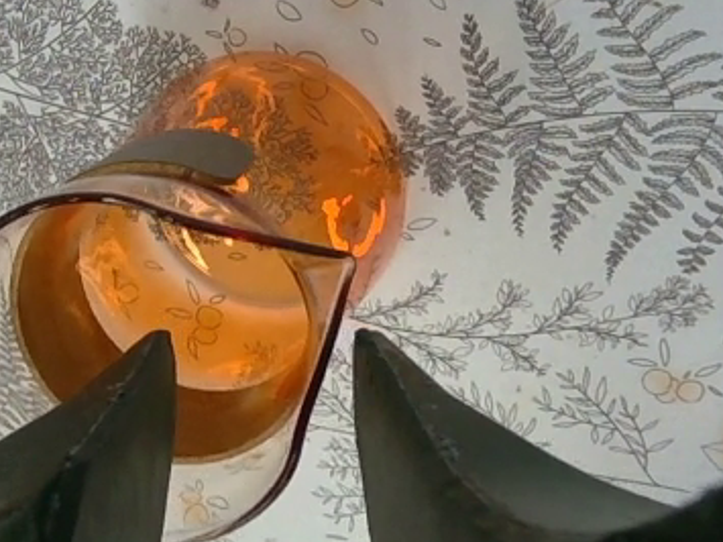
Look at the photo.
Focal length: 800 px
Q: checking depth order, the spot at pixel [359, 5] or the spot at pixel [347, 390] nearer the camera? Reply in plain English.
A: The spot at pixel [359, 5] is closer to the camera.
Q: the spot at pixel [628, 58] further than 43cm from cam
Return a boolean.
A: False
Q: From where this photo was taken, how far away is the spot at pixel [404, 60]? Reply in plain English.
A: It's about 24.0cm away.
Q: is the camera less than 13cm away from the spot at pixel [540, 172]
Return a boolean.
A: False
Q: How far is the spot at pixel [634, 349] away from the spot at pixel [359, 5]? Reply in plain English.
A: I'd say 13.9cm.
